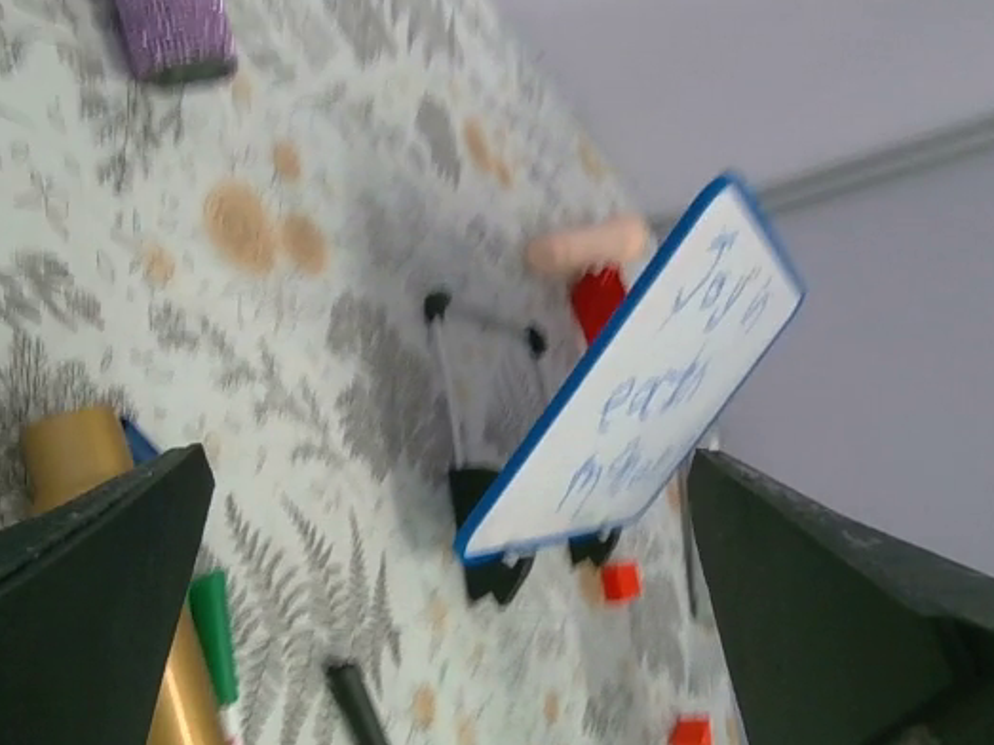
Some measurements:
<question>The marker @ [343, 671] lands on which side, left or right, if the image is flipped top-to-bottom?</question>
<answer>left</answer>
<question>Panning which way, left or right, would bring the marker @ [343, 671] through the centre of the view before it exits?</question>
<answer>left</answer>
